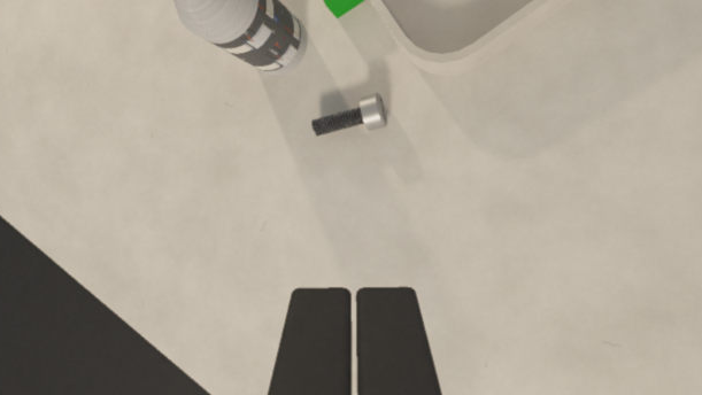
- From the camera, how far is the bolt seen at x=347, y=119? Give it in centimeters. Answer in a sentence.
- The distance between the lens and the bolt seen at x=347, y=119 is 40.2cm.
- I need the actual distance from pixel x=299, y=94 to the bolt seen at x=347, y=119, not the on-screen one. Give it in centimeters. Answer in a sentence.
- Pixel x=299, y=94 and the bolt seen at x=347, y=119 are 6.6cm apart.
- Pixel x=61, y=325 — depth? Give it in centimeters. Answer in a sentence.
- The photo places pixel x=61, y=325 at a depth of 137.5cm.
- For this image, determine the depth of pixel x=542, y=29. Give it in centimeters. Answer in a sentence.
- From where the picture was taken, pixel x=542, y=29 is about 37.6cm away.
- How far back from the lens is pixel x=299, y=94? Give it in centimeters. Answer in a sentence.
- The distance between the lens and pixel x=299, y=94 is 43.9cm.
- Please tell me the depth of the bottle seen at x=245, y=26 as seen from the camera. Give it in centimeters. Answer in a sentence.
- Seen from the camera, the bottle seen at x=245, y=26 lies at a depth of 34.6cm.
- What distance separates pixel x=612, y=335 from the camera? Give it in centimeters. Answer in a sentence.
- By my estimate, pixel x=612, y=335 is 35.9cm from the camera.
